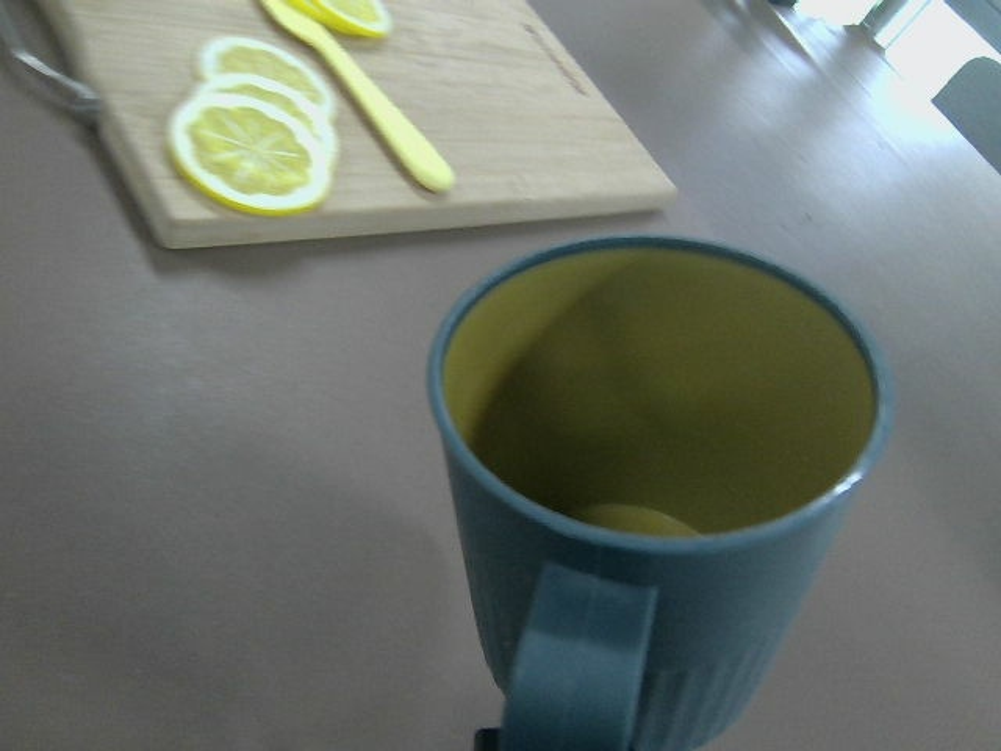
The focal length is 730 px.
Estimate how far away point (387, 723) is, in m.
0.214
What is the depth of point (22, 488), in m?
0.199
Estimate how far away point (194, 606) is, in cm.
20.5
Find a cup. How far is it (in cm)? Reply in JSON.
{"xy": [662, 413], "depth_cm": 17.1}
